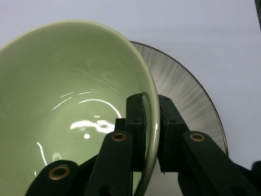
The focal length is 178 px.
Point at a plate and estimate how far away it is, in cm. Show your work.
Position in the image: (187, 89)
Endpoints: (139, 43), (227, 142)
Span in pixels = √((227 − 139)² + (142 − 43)²) = 132 px
Real span ≈ 9.7 cm
Distance from the camera = focal length × real span / span in pixels = 178 × 9.7 / 132 = 13.1 cm
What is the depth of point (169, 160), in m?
0.073
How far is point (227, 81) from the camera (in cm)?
15.5
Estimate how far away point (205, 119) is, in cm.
12.1
